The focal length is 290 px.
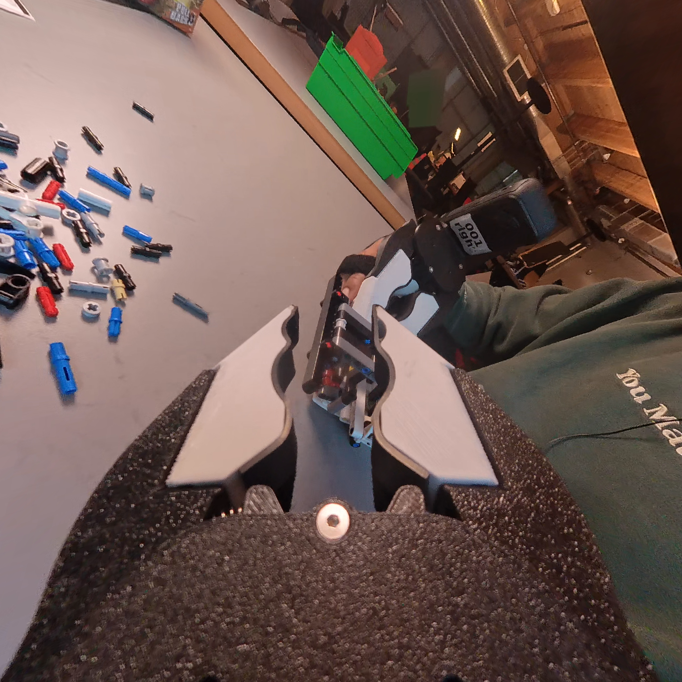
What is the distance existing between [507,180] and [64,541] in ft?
20.93

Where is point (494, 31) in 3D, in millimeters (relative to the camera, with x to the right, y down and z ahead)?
(2327, -4684, 4334)

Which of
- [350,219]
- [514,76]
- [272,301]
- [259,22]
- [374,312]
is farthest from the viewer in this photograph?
[514,76]

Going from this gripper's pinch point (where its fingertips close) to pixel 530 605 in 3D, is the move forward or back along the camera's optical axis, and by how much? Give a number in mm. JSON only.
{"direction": "back", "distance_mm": 110}

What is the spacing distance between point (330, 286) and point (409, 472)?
155 millimetres

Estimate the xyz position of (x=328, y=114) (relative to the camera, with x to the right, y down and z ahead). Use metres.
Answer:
(-0.029, -0.518, 0.655)

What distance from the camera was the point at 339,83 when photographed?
612 mm

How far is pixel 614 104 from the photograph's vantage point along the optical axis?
14.042ft

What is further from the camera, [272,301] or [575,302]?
[575,302]

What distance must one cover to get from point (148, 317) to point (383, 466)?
0.16m

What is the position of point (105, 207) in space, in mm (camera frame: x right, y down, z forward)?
(-147, -84, 179)

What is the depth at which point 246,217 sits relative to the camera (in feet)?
0.95

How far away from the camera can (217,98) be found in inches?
14.84

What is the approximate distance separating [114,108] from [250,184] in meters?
0.12

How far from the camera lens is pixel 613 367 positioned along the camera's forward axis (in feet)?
1.00

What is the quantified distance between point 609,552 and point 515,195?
0.937 feet

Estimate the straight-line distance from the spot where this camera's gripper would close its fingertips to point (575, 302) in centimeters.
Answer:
39.0

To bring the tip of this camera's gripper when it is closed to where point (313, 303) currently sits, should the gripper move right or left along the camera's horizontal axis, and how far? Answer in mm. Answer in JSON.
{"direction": "left", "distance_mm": 29}

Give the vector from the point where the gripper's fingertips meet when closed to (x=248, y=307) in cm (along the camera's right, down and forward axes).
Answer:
(-7.4, -1.3, 7.6)

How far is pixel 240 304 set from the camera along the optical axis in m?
0.22

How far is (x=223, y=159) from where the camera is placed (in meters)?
0.31

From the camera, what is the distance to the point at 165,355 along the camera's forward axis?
16.4cm

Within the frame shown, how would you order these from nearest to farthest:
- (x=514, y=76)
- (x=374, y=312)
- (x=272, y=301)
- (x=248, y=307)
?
(x=374, y=312)
(x=248, y=307)
(x=272, y=301)
(x=514, y=76)

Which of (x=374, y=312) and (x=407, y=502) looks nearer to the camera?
(x=407, y=502)

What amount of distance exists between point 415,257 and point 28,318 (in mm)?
250

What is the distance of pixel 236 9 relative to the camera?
0.53 m

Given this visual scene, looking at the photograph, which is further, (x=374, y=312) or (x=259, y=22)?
(x=259, y=22)
